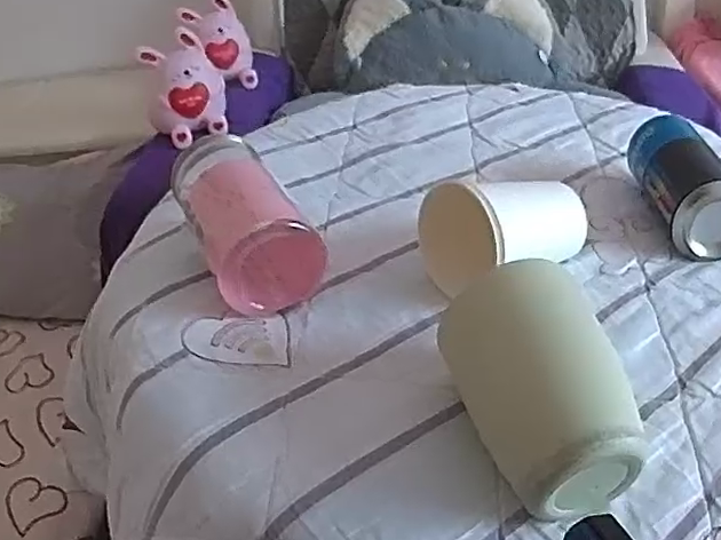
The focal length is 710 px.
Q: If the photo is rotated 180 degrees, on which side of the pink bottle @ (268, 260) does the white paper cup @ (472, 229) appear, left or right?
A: left
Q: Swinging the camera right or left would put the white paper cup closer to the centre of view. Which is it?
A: right
